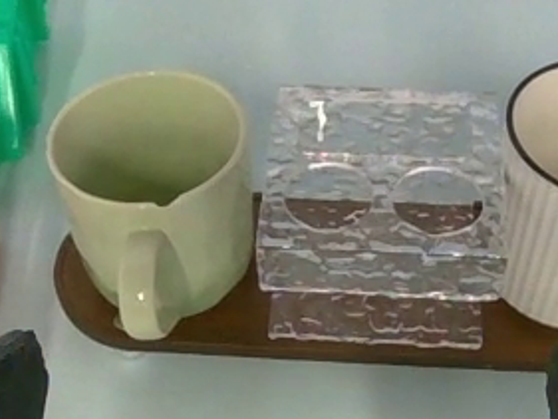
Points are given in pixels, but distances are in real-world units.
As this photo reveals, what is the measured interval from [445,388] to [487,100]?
0.451ft

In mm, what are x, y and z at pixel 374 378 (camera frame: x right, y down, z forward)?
(47, 83, 413)

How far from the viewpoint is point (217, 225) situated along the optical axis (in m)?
0.366

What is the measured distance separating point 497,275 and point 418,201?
4.3 cm

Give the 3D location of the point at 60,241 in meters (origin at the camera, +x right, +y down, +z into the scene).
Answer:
(-0.122, 0.018, 0.481)

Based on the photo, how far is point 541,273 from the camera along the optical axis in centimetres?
36.7

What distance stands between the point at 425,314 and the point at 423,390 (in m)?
0.041

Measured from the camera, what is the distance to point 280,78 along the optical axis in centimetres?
57.4

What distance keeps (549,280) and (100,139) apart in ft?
0.696

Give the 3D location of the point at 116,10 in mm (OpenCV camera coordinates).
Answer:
(-119, -145, 636)

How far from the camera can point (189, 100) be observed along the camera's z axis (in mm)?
402

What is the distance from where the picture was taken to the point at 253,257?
1.405ft

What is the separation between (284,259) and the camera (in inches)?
13.51

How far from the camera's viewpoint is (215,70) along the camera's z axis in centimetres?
58.1

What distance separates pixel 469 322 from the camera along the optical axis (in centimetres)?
39.6

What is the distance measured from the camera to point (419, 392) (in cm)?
40.7

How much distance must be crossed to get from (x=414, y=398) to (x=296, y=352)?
0.060m
